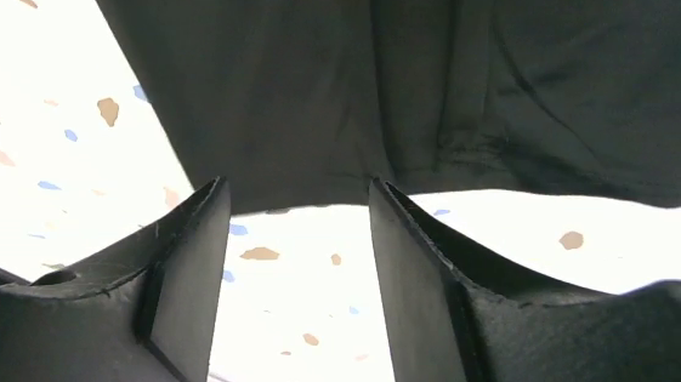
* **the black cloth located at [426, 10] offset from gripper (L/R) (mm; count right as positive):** 47
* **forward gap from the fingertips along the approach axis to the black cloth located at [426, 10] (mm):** 64
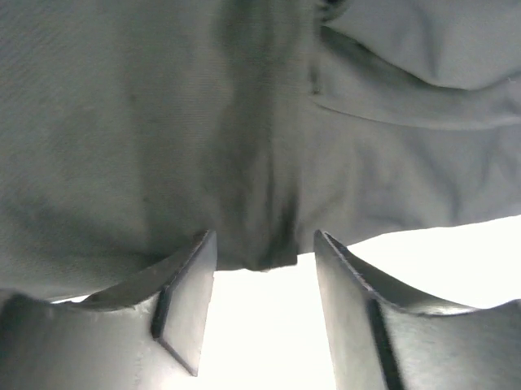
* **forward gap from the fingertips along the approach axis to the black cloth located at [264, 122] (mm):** 46
